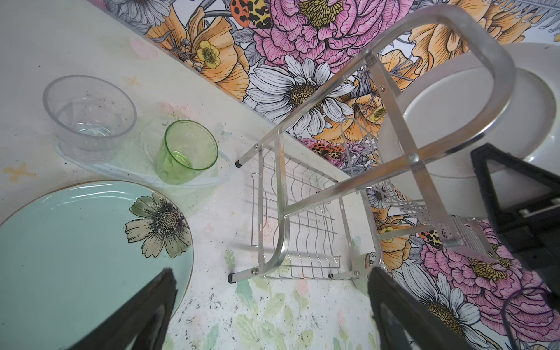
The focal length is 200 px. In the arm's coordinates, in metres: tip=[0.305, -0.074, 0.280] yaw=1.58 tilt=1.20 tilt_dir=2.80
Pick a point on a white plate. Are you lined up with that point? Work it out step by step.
White plate: pixel (444, 99)
Where the gripper would land if lowered vertically: (138, 304)
Error right in the image ≈ 0.194 m
Error up in the image ≈ 0.189 m
Image right, in the arm's axes = (cos(yaw), sin(yaw)) = (cos(1.58), sin(1.58)) = (-0.009, 1.000)
Image up, in the arm's axes = (-sin(yaw), cos(yaw)) = (-1.000, -0.009)
Move = error right * image right + error up * image up = 0.194 * (-0.009, 1.000) + 0.189 * (-1.000, -0.009) = (-0.191, 0.192) m
New position = tip + move = (0.305, -0.074) + (-0.191, 0.192) = (0.114, 0.118) m
Distance to move = sqrt((-0.191)^2 + 0.192^2) = 0.271 m
Lined up (within 0.02 m)? 0.271 >= 0.02, so no
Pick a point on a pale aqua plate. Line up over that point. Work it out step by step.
Pale aqua plate: pixel (73, 266)
Where the gripper would land if lowered vertically: (138, 304)
Error right in the image ≈ -0.081 m
Error up in the image ≈ 0.035 m
Image right, in the arm's axes = (cos(yaw), sin(yaw)) = (cos(1.58), sin(1.58)) = (-0.009, 1.000)
Image up, in the arm's axes = (-sin(yaw), cos(yaw)) = (-1.000, -0.009)
Move = error right * image right + error up * image up = -0.081 * (-0.009, 1.000) + 0.035 * (-1.000, -0.009) = (-0.034, -0.081) m
New position = tip + move = (0.305, -0.074) + (-0.034, -0.081) = (0.271, -0.155) m
Distance to move = sqrt((-0.034)^2 + (-0.081)^2) = 0.088 m
Already lined up (within 0.02 m)? 0.088 >= 0.02, so no
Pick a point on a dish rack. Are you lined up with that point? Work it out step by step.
Dish rack: pixel (284, 206)
Where the gripper would land if lowered vertically: (138, 304)
Error right in the image ≈ 0.127 m
Error up in the image ≈ 0.114 m
Image right, in the arm's axes = (cos(yaw), sin(yaw)) = (cos(1.58), sin(1.58)) = (-0.009, 1.000)
Image up, in the arm's axes = (-sin(yaw), cos(yaw)) = (-1.000, -0.009)
Move = error right * image right + error up * image up = 0.127 * (-0.009, 1.000) + 0.114 * (-1.000, -0.009) = (-0.115, 0.126) m
New position = tip + move = (0.305, -0.074) + (-0.115, 0.126) = (0.190, 0.052) m
Distance to move = sqrt((-0.115)^2 + 0.126^2) = 0.171 m
Lined up (within 0.02 m)? 0.171 >= 0.02, so no
